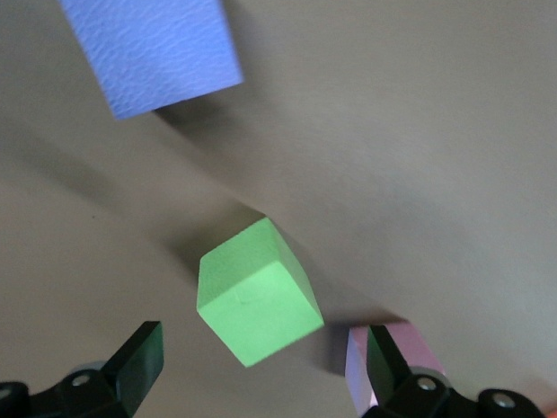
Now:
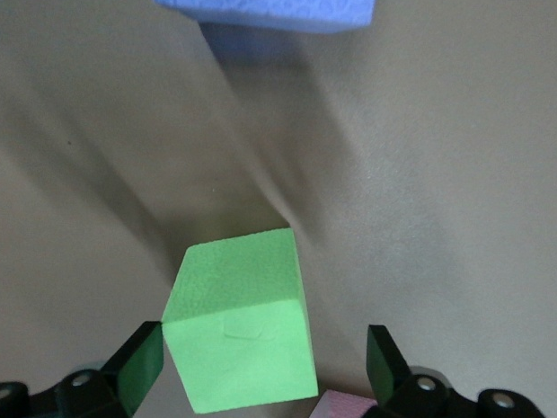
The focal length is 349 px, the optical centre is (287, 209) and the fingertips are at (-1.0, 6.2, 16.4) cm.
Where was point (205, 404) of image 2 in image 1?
[249, 357]
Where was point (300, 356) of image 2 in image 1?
[298, 299]
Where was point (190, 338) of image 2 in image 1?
[220, 313]
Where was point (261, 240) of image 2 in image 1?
[248, 233]
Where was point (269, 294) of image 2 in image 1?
[260, 265]
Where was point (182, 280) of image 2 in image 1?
[203, 280]
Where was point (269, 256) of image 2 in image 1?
[255, 241]
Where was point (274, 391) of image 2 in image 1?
[292, 331]
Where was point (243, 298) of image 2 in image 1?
[244, 274]
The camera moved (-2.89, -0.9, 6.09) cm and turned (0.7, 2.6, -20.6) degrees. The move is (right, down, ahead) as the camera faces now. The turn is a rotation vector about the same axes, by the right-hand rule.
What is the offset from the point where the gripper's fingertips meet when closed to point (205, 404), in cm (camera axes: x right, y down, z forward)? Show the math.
Same point in image 1: (249, 357)
Lens distortion: small
Corrected for the turn = (249, 357) rotated by (-0.7, -2.6, 20.6) degrees = (182, 337)
Disparity in y = 337 − 404 = -67 px
Pixels from centre = 337 − 209 = 128 px
Depth = (focal length × move down − pixels from centre × move ahead) / disparity = (349 × (-0.9) − 128 × 6.09) / (-67) = (-314.1 − 779.52) / (-67) = -1093.62 / (-67) = 16.3 cm
Right of the camera = (x − centre x) × depth / focal length = (205 − 287) × 16.3 / 349 = -3.8 cm
Down from the camera = (y − centre y) × depth / focal length = (404 − 209) × 16.3 / 349 = 9.1 cm
From the fingertips = (right, down, depth) − fingertips = (-3.8, 9.1, 16.3) − (-1.0, 6.2, 16.4) = (-2.8, 2.9, -0.1) cm
Is that point where the fingertips would close? no
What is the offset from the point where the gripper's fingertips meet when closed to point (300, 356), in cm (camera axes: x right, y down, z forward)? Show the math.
Same point in image 1: (298, 299)
Lens distortion: small
Corrected for the turn = (298, 299) rotated by (-0.7, -2.6, 20.6) degrees = (249, 299)
Disparity in y = 299 − 356 = -57 px
Pixels from centre = 299 − 209 = 90 px
Depth = (focal length × move down − pixels from centre × move ahead) / disparity = (349 × (-0.9) − 90 × 6.09) / (-57) = (-314.1 − 548.1) / (-57) = -862.2 / (-57) = 15.1 cm
Right of the camera = (x − centre x) × depth / focal length = (300 − 287) × 15.1 / 349 = 0.6 cm
Down from the camera = (y − centre y) × depth / focal length = (356 − 209) × 15.1 / 349 = 6.4 cm
From the fingertips = (right, down, depth) − fingertips = (0.6, 6.4, 15.1) − (-1.0, 6.2, 16.4) = (1.6, 0.2, -1.3) cm
Is that point where the fingertips would close? yes
